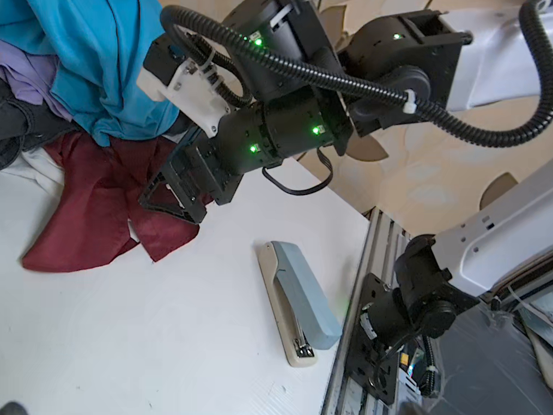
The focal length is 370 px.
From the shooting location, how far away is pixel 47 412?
0.26m

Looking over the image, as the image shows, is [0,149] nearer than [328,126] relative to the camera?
No

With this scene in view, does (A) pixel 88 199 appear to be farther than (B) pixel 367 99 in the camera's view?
Yes

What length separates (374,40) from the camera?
29.5 centimetres

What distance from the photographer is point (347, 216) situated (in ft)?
2.34

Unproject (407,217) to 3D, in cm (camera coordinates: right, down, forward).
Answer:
(25.9, 2.0, 80.7)

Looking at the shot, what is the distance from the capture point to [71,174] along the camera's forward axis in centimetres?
40.1

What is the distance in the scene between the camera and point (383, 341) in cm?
52.0

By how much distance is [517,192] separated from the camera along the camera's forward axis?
43.7cm

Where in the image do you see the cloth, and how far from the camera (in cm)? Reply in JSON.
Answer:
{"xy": [99, 222], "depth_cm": 38.8}

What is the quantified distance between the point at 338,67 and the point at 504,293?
0.68 metres

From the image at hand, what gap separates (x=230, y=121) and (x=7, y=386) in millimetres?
282

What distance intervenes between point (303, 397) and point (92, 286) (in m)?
0.26

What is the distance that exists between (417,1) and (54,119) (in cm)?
57.4

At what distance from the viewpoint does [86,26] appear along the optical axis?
35.9cm

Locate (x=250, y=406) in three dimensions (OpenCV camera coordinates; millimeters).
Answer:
(-29, 190, 372)

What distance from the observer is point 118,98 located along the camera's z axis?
42.3 cm

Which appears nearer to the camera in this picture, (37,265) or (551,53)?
(551,53)
